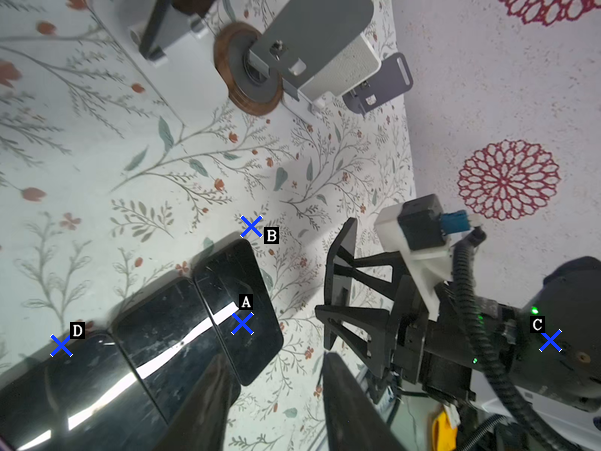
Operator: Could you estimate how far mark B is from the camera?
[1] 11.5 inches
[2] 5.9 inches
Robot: 1
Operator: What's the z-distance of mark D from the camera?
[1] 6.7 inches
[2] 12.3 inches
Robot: 1
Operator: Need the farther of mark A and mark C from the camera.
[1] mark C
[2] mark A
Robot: 2
